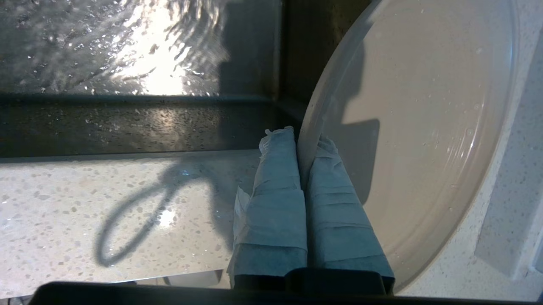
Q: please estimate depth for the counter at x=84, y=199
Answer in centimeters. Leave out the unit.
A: 18.7
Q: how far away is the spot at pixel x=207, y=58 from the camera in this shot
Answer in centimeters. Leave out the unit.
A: 37.7
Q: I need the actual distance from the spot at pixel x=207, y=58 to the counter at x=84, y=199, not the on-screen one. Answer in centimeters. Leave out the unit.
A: 25.3
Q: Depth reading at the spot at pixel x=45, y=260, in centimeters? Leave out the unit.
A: 19.3
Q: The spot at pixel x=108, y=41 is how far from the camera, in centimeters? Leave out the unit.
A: 34.6
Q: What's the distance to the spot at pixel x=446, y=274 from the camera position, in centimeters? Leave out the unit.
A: 28.5
